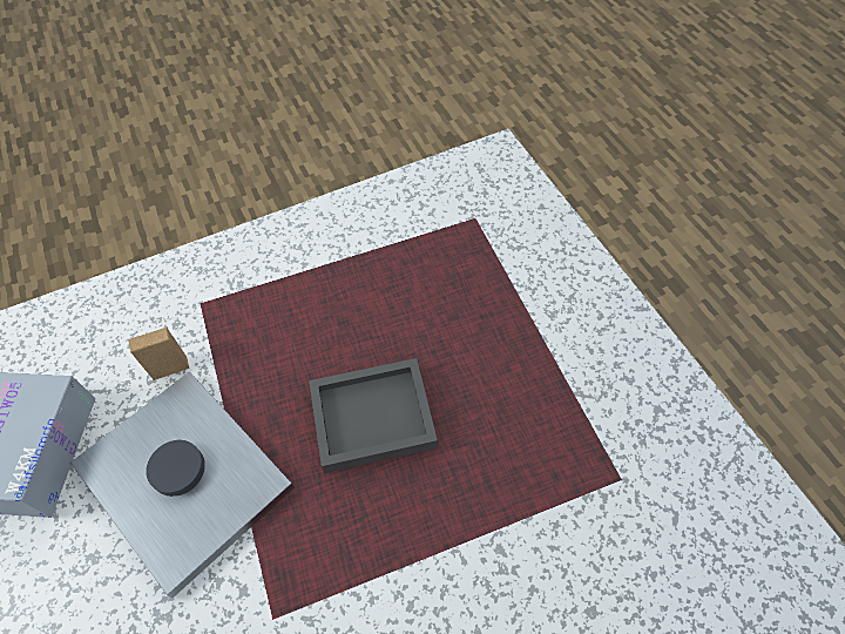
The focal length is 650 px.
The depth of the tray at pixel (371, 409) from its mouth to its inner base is 1 cm.
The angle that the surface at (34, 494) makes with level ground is 90 deg.
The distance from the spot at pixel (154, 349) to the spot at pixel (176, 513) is 16 cm.
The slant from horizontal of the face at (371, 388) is 1 deg.
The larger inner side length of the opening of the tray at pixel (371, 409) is 9 cm.
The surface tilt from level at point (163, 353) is 90 deg.
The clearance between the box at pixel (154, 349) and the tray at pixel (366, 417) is 13 cm.
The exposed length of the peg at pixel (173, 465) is 1 cm.
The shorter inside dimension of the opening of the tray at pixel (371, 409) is 7 cm.
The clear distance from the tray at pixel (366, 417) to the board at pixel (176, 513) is 3 cm.
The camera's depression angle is 57 deg.
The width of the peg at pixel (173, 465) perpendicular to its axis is 5 cm.
